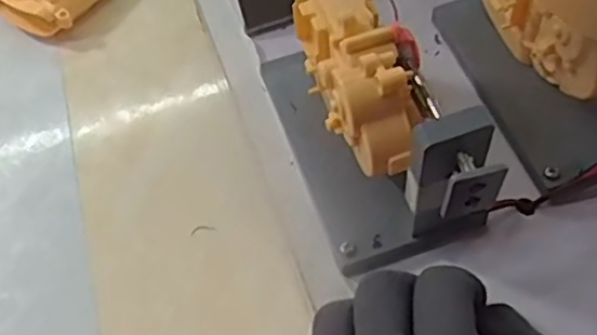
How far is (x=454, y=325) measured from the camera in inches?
9.62

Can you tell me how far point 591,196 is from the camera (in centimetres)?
31.1

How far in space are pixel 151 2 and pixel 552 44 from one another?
0.986ft

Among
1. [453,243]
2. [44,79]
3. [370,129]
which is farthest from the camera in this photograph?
[44,79]

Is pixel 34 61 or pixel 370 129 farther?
pixel 34 61

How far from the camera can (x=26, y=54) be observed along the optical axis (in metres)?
0.474

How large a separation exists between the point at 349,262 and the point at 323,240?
0.017m

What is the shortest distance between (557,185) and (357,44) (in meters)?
0.115

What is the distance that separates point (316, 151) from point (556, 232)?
0.113 meters

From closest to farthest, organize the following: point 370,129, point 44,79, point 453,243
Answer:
1. point 370,129
2. point 453,243
3. point 44,79

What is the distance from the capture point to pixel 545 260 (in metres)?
0.302

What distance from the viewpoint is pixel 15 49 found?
18.78 inches

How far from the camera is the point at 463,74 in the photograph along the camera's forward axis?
0.345 metres

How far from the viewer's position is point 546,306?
0.292 metres

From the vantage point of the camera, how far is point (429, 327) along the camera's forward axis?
243mm

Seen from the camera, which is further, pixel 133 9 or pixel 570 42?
pixel 133 9

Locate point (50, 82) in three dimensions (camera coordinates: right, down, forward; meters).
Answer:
(-0.164, -0.056, 0.463)

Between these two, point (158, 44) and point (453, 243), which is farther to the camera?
point (158, 44)

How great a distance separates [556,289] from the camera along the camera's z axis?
29.5 centimetres

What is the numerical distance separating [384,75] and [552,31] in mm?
81

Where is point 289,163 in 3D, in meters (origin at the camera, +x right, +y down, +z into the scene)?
(-0.004, -0.002, 0.335)

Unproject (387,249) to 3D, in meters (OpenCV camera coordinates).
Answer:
(0.038, 0.035, 0.298)

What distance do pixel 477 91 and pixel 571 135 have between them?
4.9 cm
